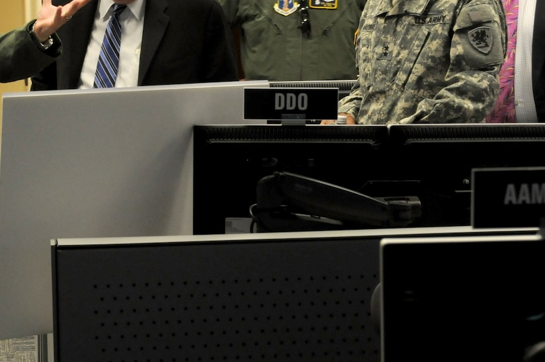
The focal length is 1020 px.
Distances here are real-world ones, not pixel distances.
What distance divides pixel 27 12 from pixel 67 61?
578 cm

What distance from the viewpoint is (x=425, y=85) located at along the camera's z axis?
244 cm

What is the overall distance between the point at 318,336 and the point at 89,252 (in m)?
0.36

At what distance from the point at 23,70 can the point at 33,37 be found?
0.09m

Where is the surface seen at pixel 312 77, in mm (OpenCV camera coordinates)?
(142, -377, 3740)

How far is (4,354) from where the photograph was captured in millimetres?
4191

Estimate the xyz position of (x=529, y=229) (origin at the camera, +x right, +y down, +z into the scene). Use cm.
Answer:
(27, 5, 114)

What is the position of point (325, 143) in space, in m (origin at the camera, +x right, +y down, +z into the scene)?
(0.08, -0.06, 1.62)

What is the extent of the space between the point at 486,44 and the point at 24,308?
4.07 ft

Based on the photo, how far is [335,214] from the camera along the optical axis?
1.61 metres

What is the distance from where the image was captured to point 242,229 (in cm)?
171

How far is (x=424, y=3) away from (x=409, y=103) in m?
0.24

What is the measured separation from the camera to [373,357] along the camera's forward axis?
1.57 m

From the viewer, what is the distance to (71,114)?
1.61 m

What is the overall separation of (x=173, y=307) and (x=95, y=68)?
1.67m

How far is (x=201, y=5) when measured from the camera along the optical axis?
3.17 m

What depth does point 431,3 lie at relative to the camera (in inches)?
96.2

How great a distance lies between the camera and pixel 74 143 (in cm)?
162
